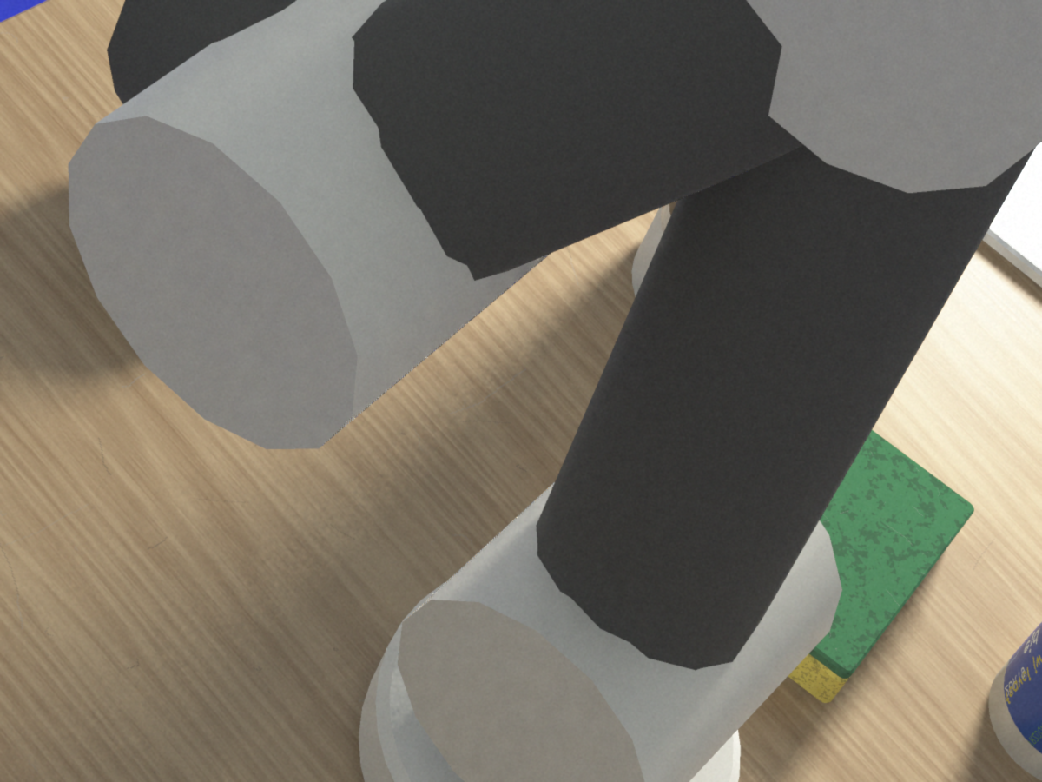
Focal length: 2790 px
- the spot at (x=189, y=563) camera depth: 1037 millimetres
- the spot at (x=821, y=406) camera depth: 779 millimetres
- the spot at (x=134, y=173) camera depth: 733 millimetres
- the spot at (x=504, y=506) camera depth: 1090 millimetres
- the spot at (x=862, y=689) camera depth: 1088 millimetres
